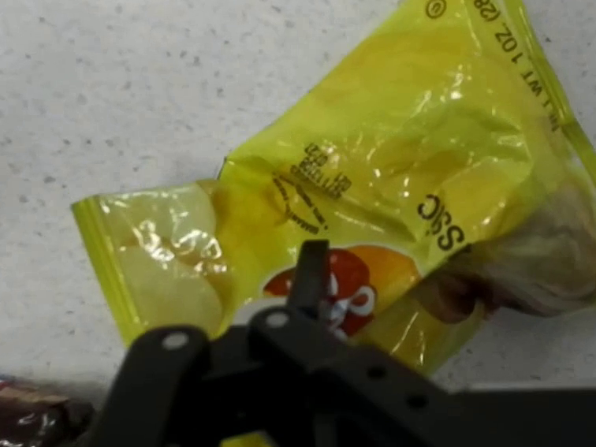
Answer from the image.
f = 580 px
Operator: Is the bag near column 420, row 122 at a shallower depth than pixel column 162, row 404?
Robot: nope
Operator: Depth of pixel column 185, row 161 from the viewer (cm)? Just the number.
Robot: 19.7
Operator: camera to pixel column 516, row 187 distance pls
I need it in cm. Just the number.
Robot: 14.1
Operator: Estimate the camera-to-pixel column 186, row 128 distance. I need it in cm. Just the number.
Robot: 19.2
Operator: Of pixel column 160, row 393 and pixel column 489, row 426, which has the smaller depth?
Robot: pixel column 489, row 426
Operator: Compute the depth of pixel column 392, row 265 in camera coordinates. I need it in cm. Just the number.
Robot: 15.3
